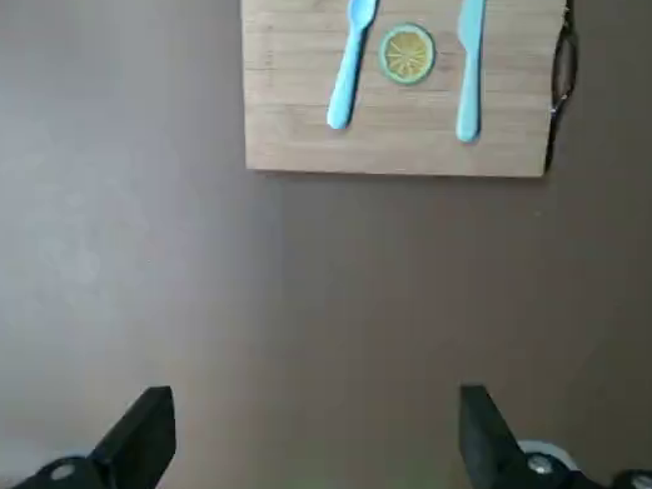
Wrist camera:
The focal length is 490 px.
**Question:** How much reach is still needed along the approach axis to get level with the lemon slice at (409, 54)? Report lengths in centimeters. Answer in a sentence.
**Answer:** The forward distance from the fingertips along the tool axis to the lemon slice at (409, 54) is 37.3 cm.

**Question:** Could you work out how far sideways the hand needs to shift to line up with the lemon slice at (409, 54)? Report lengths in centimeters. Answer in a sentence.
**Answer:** In the left-right direction, the lemon slice at (409, 54) is displaced from the claw by 7.3 cm right.

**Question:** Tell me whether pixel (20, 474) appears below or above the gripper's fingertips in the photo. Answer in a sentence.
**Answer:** Pixel (20, 474) appears below the gripper's fingertips in the photo.

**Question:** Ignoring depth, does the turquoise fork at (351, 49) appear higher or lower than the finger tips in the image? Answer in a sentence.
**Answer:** The turquoise fork at (351, 49) is higher in the image.

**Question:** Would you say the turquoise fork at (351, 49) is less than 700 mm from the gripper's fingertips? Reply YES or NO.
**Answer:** YES

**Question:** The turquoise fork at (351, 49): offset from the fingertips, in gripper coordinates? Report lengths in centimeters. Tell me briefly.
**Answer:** It's 1.1 cm right, 19.1 cm up and 37.2 cm forward.

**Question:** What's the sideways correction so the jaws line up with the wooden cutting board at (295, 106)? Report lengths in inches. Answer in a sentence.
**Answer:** Lining my fingers up with the wooden cutting board at (295, 106) takes a sideways move of 1.9 in left.

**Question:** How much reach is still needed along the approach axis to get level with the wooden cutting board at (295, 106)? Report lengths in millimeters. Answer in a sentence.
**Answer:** The remaining forward travel before the fingers are even with the wooden cutting board at (295, 106) is 386 mm.

